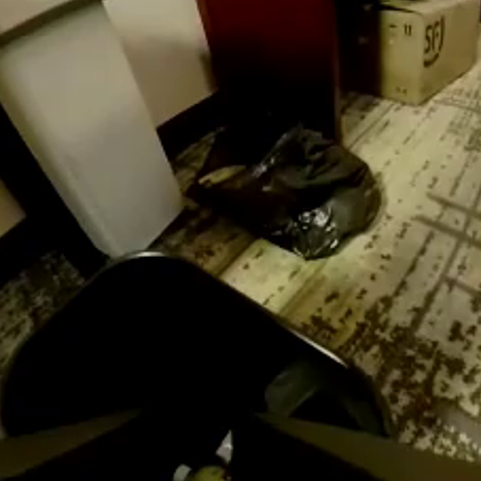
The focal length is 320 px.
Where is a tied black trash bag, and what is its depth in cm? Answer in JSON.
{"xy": [306, 191], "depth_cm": 58.1}
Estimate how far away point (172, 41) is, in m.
0.857
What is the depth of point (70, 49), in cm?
46.8
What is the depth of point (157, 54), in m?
0.850
